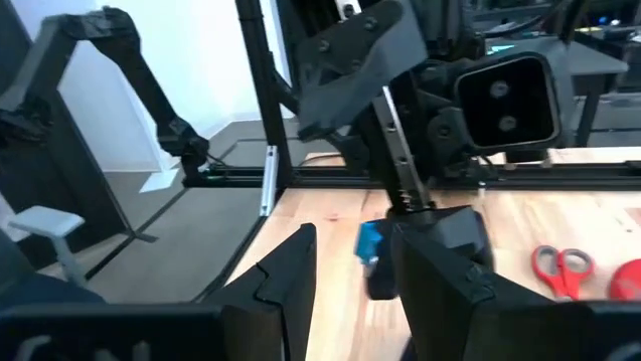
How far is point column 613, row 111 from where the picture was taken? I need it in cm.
289 centimeters
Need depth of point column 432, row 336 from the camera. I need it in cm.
8 centimeters
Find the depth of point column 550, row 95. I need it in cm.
15 centimeters
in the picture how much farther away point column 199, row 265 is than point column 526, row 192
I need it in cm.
122 centimeters
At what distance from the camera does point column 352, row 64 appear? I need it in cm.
15 centimeters
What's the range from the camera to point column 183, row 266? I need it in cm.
184 centimeters
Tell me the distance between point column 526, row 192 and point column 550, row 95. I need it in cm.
55 centimeters
